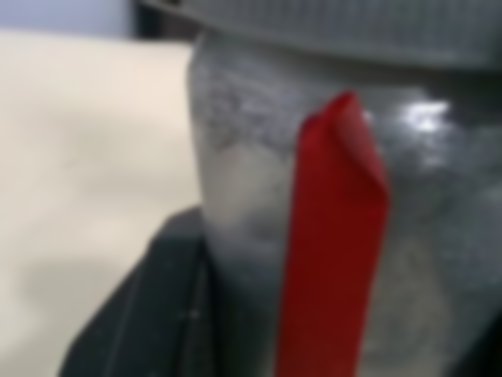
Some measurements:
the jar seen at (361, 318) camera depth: 6.3cm
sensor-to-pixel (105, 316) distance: 6.7cm
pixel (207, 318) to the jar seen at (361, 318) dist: 2.1cm
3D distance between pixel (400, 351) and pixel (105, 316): 3.3cm
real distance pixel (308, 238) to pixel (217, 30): 2.5cm
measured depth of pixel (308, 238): 6.0cm
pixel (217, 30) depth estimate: 6.5cm
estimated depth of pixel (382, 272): 6.1cm
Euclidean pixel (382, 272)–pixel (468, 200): 1.2cm
